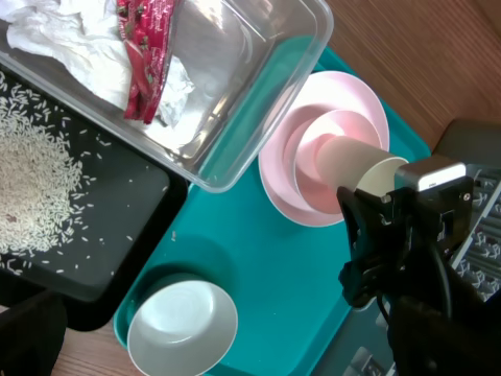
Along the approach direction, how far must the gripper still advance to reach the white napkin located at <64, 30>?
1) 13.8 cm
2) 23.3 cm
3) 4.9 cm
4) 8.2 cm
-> 2) 23.3 cm
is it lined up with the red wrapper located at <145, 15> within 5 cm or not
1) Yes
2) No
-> 2) No
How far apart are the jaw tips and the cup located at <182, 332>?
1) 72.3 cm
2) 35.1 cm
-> 2) 35.1 cm
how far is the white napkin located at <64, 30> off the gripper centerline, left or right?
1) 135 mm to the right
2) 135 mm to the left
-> 2) 135 mm to the left
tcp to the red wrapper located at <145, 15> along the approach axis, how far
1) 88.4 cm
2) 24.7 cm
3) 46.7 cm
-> 2) 24.7 cm
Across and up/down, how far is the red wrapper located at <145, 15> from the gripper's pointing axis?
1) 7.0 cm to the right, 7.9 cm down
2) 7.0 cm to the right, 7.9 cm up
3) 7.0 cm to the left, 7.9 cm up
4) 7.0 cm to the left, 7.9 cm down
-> 3) 7.0 cm to the left, 7.9 cm up
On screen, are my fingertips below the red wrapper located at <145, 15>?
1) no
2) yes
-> 2) yes
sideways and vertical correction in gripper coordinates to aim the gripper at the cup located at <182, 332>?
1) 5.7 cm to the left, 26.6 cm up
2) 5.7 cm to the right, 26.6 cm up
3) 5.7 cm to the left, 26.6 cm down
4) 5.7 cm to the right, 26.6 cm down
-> 3) 5.7 cm to the left, 26.6 cm down
